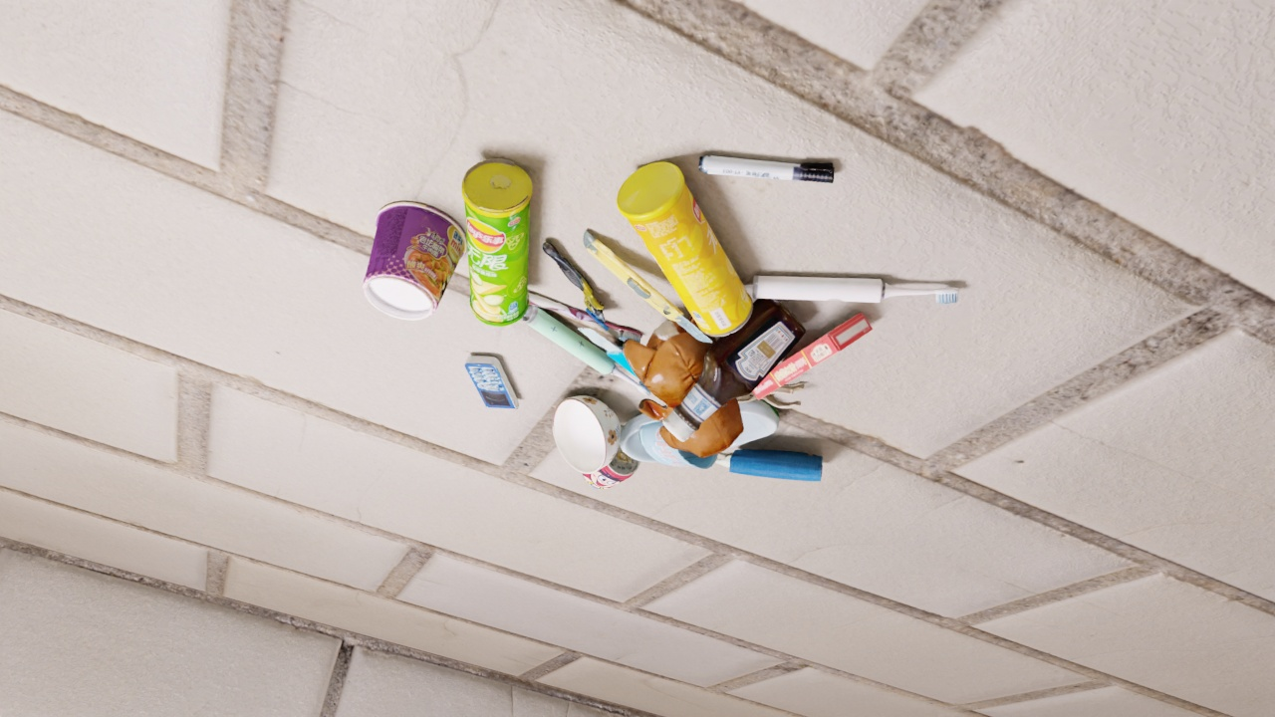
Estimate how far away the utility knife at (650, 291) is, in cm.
104.3
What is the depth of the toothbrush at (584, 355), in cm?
120.5
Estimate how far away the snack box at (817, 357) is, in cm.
109.2
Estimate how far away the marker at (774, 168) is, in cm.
88.0
